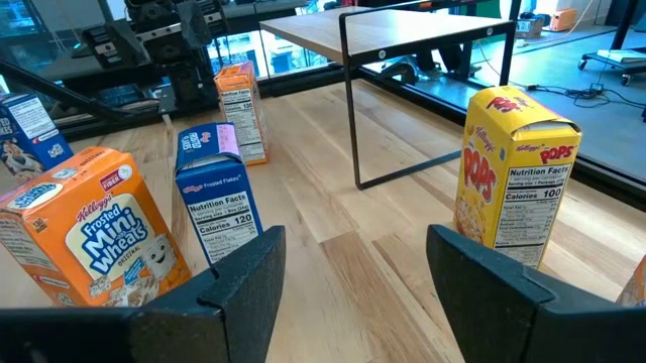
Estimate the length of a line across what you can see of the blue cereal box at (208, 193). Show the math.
Physical span ≈ 4.0 cm
Edges: (184, 200), (248, 182)
Span in the image = √((248 - 184)² + (200 - 182)²) = 66 px
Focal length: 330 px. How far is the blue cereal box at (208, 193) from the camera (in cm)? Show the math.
Depth = focal length · physical span / span in the image = 330 · 4.0 / 66 = 20.0 cm
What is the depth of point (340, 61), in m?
0.315
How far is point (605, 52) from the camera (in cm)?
305.4
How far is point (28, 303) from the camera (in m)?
0.282
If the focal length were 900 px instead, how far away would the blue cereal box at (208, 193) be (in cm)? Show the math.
Depth = focal length · physical span / span in the image = 900 · 4.0 / 66 = 54.5 cm
